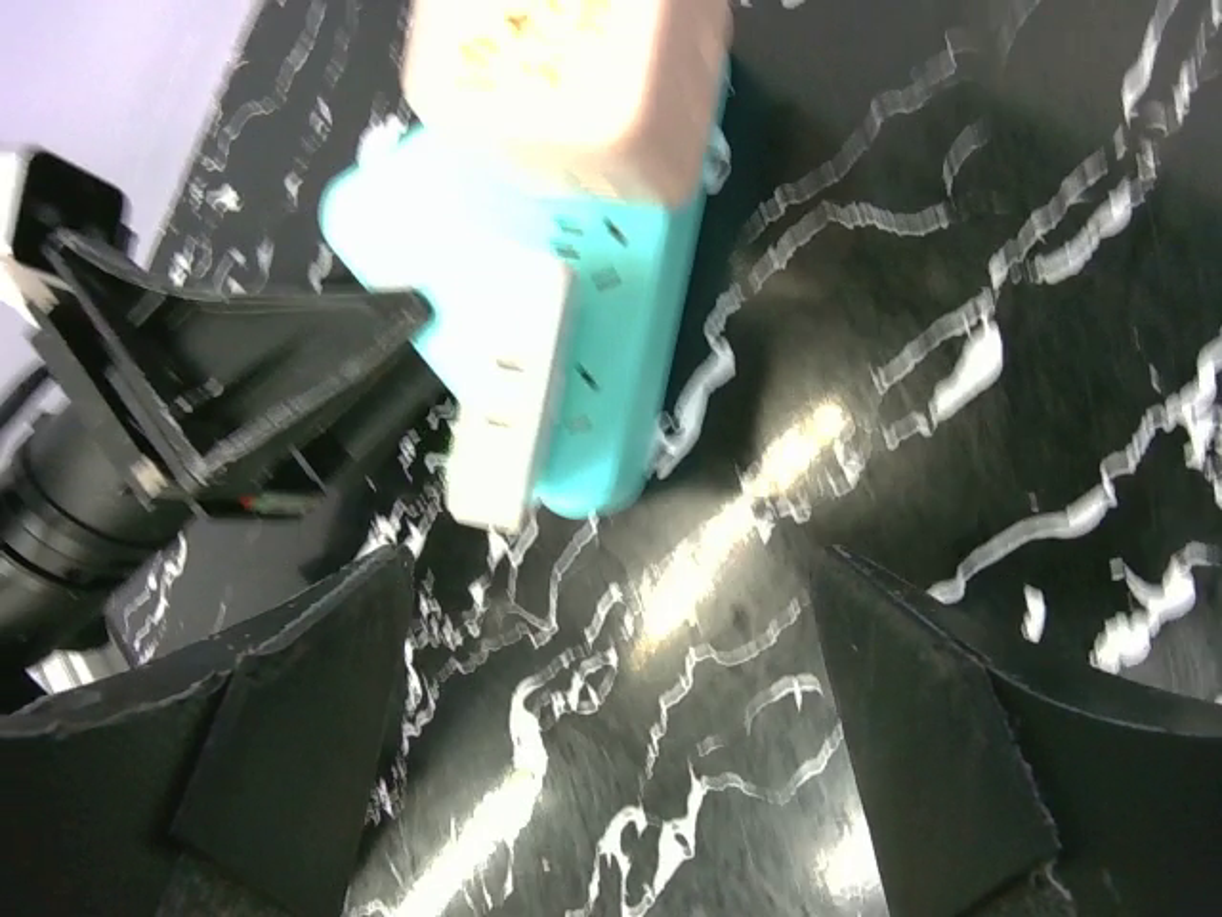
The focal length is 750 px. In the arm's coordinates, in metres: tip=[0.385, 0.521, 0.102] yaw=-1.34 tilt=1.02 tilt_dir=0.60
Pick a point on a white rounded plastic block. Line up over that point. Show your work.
White rounded plastic block: pixel (596, 94)
Spot straight below the gripper: (757, 542)
Gap right in the picture: about 0.000 m
Gap up in the picture: about 0.093 m
Picture right, in the arm's axes = (cos(yaw), sin(yaw)) = (cos(-1.34), sin(-1.34)) = (0.229, -0.973)
Picture up, in the arm's axes = (-sin(yaw), cos(yaw)) = (0.973, 0.229)
Move = gap right * picture right + gap up * picture up = 0.000 * (0.229, -0.973) + 0.093 * (0.973, 0.229) = (0.090, 0.021) m
Goal = tip + move = (0.385, 0.521) + (0.090, 0.021) = (0.475, 0.542) m
Length of the move = sqrt(0.090^2 + 0.021^2) = 0.092 m
Lined up to begin with (within 0.02 m)? 0.092 >= 0.02, so no
